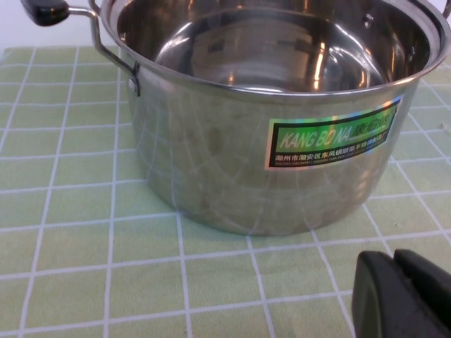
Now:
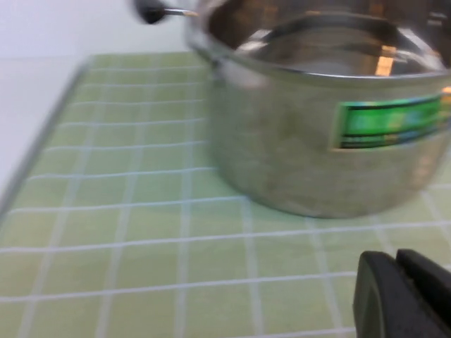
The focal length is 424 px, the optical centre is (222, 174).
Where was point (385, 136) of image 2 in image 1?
[319, 154]
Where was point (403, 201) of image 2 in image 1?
[341, 216]
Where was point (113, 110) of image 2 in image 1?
[32, 112]
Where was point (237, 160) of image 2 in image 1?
[167, 176]
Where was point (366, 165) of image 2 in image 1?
[303, 183]
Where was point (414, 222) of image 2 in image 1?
[353, 238]
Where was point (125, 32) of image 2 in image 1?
hidden
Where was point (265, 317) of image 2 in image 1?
out of view
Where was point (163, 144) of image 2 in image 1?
[88, 152]
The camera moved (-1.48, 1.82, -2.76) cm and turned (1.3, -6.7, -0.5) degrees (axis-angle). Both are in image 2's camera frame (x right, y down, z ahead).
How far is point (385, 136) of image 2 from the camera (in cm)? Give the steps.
Same point in image 1: (319, 154)
Lens distortion: small
Corrected for the turn = (319, 154) rotated by (-1.3, 6.7, 0.5) degrees = (373, 164)
Disparity in y = 164 - 136 = 28 px
Pixels from centre = 164 - 174 = -10 px
Depth = (focal length * move down - pixels from centre * move ahead) / disparity = (424 * 1.82 - (-10) * (-2.76)) / 28 = (771.68 - 27.6) / 28 = 744.08 / 28 = 26.6 cm
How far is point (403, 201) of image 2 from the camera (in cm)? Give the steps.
Same point in image 1: (341, 216)
Lens distortion: small
Corrected for the turn = (341, 216) rotated by (-1.3, 6.7, 0.5) degrees = (397, 229)
Disparity in y = 229 - 201 = 28 px
Pixels from centre = 229 - 174 = 55 px
Depth = (focal length * move down - pixels from centre * move ahead) / disparity = (424 * 1.82 - 55 * (-2.76)) / 28 = (771.68 - (-151.8)) / 28 = 923.48 / 28 = 33.0 cm
